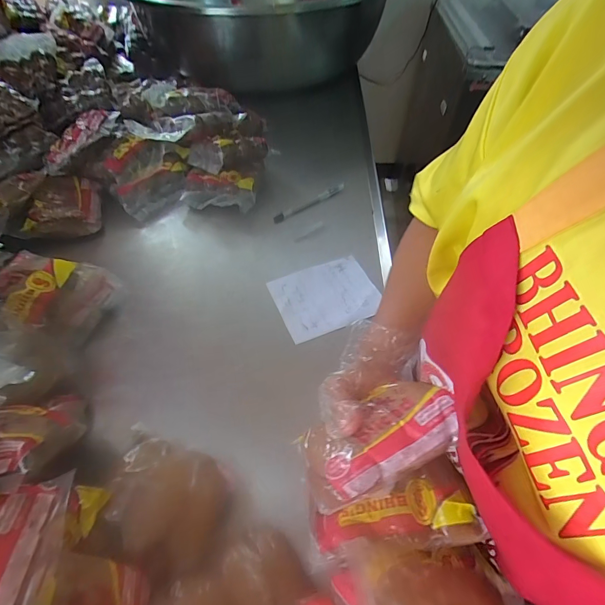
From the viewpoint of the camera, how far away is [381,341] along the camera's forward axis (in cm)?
36.6

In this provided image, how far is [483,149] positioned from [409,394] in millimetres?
195

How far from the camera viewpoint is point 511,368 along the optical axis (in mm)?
202

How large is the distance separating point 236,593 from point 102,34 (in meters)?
0.956

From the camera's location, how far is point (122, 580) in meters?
0.268

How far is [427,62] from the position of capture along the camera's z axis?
1.607 meters

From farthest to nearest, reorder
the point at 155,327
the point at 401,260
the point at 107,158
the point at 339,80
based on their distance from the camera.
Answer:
the point at 339,80 → the point at 107,158 → the point at 155,327 → the point at 401,260

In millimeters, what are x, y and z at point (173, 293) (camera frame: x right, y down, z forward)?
(-177, -12, 511)

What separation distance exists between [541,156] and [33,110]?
27.76 inches

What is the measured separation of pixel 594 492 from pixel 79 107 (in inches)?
31.96

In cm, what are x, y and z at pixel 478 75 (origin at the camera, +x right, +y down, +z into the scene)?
(50.5, -65.0, 106.3)

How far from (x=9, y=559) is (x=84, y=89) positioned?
2.301 ft

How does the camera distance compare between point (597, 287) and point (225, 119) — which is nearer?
point (597, 287)

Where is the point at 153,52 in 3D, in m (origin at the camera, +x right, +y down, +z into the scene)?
(-0.329, -0.550, 0.833)

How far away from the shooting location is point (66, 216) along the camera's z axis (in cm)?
55.7

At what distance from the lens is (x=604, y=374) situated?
164 millimetres

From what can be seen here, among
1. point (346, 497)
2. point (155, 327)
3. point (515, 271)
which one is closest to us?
point (515, 271)

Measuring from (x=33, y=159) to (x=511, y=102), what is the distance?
69.5 centimetres

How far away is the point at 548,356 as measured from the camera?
18.2cm

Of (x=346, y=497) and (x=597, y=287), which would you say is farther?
(x=346, y=497)

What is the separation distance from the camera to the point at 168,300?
50.4cm

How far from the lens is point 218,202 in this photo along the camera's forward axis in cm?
59.7

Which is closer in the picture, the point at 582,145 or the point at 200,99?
the point at 582,145
